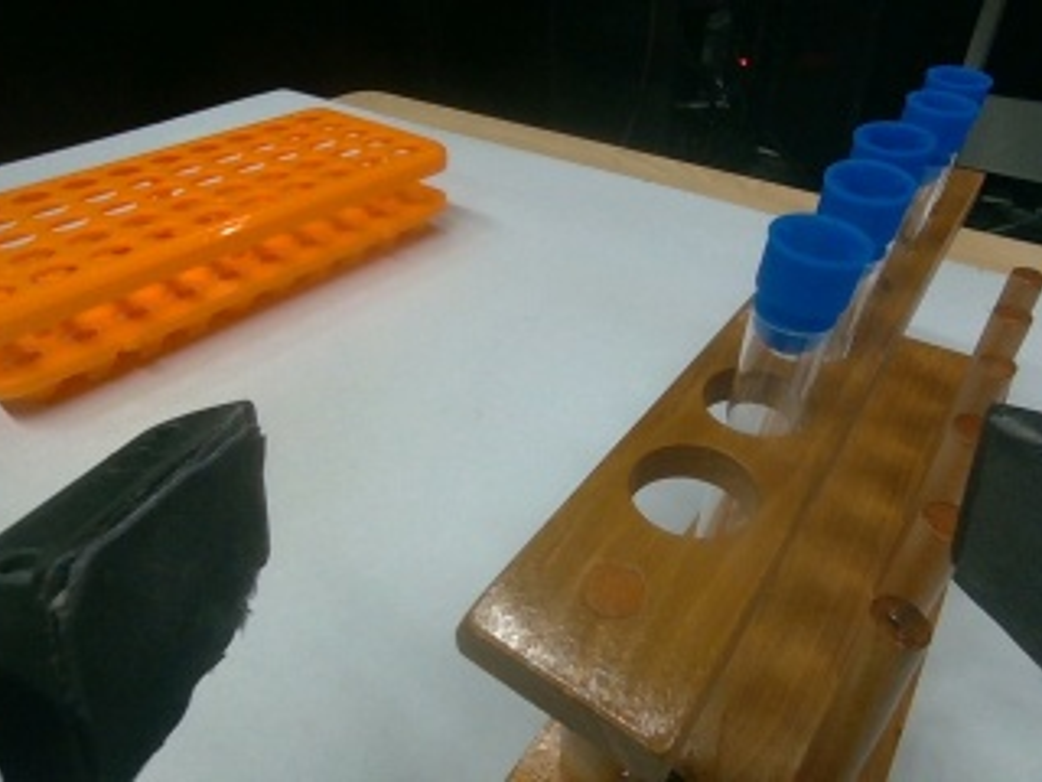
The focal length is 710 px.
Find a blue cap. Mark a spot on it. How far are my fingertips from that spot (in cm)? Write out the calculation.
Where the fingertips would meet: at (591, 431), depth ≈ 11.2 cm
Blue cap: at (871, 187), depth ≈ 13.7 cm
Forward = object depth − fingertip depth = 13.7 − 11.2 = 2.5 cm
Right of the fingertips ≈ 5.6 cm
Down from the fingertips ≈ -4.6 cm
Distance = √(forward² + right² + down²) = √(2.5² + 5.6² + (-4.6)²) = 7.7 cm
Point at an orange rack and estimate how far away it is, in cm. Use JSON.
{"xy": [70, 272], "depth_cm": 28.1}
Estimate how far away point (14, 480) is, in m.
0.251
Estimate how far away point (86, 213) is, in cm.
32.0
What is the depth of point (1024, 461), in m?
0.075
